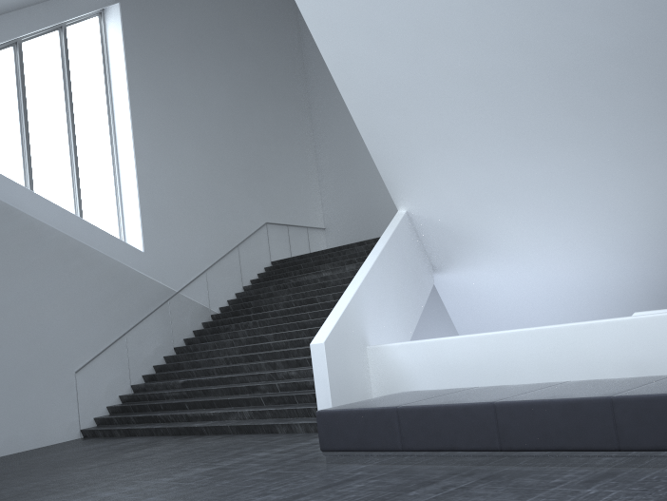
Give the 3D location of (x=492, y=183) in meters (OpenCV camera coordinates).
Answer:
(2.89, -1.21, 15.19)

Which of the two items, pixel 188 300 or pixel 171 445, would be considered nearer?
pixel 171 445

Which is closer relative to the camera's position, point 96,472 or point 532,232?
point 96,472

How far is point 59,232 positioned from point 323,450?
9.82m

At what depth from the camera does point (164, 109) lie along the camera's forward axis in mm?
20478

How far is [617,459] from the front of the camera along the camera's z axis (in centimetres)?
680

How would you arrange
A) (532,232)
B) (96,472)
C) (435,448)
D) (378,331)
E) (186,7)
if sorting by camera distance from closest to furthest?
1. (435,448)
2. (96,472)
3. (378,331)
4. (532,232)
5. (186,7)

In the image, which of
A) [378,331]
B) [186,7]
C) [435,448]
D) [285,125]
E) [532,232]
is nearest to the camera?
[435,448]

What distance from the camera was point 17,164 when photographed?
1707 cm

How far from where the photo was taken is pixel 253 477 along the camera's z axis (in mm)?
8844

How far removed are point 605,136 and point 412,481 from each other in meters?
7.29

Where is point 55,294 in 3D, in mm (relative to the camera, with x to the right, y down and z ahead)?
(-5389, 842, 16628)

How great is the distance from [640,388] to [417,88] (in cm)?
802

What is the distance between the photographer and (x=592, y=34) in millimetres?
11113

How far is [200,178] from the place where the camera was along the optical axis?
70.0 ft

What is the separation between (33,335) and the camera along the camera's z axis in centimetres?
1603

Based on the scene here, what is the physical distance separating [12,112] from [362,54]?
25.1 feet

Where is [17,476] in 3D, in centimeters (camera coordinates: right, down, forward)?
(-428, 307, 1173)

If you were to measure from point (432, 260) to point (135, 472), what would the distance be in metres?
9.82

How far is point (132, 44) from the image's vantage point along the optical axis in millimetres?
19790

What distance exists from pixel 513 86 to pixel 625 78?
1.84 meters

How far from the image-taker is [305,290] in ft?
64.2

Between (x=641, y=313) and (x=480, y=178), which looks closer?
(x=641, y=313)
